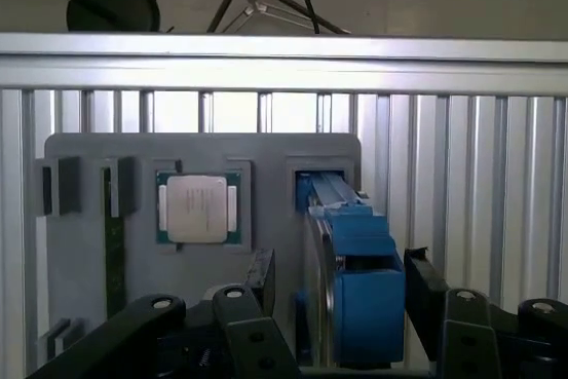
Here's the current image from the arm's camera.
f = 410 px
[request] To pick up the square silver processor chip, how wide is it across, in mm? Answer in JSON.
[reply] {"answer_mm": 39}
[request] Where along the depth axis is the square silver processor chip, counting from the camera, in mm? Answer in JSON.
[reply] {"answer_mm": 256}
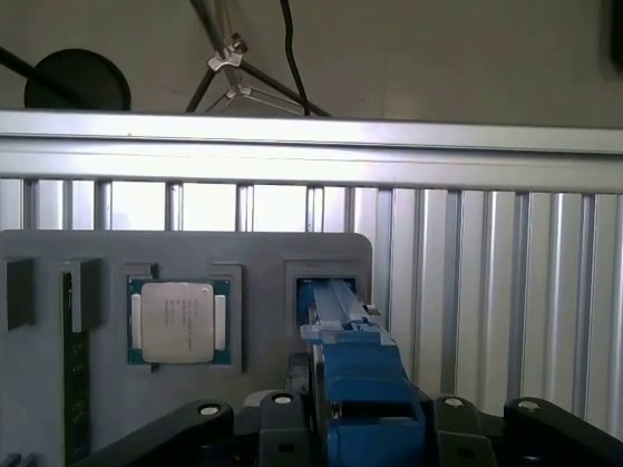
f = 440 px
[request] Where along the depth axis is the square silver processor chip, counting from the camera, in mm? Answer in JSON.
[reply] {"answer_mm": 225}
